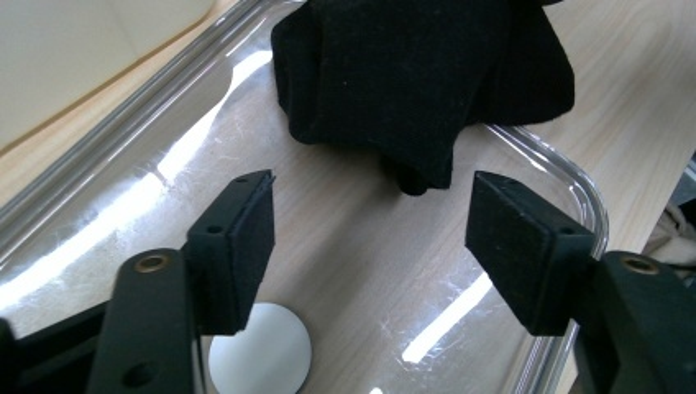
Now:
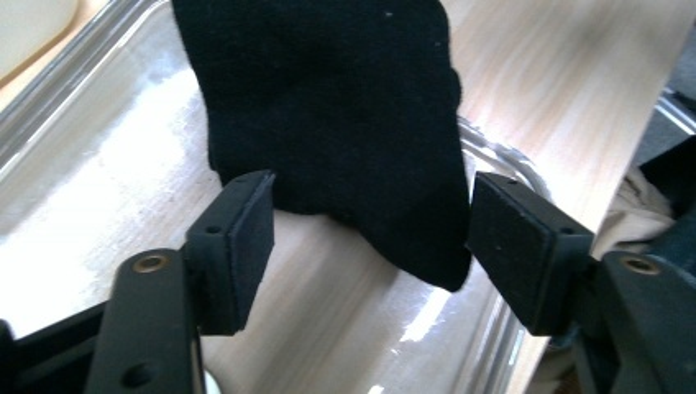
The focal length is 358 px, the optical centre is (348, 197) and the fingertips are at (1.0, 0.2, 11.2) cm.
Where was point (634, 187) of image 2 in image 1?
[674, 219]
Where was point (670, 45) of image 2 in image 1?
out of view
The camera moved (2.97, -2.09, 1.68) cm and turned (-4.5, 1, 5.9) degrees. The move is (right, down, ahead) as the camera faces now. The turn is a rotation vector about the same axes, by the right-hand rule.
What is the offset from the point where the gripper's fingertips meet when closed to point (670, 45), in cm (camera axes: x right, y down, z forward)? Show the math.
In image 1: out of view, so can't triangulate
Depth by eye: about 19.9 cm
Right of the camera: about 18.1 cm
Down from the camera: about -8.5 cm
Offset = (right, down, depth) - fingertips = (18.1, -8.5, 19.9) - (1.0, 0.2, 11.2) = (17.1, -8.7, 8.7) cm
Between the fingers? no
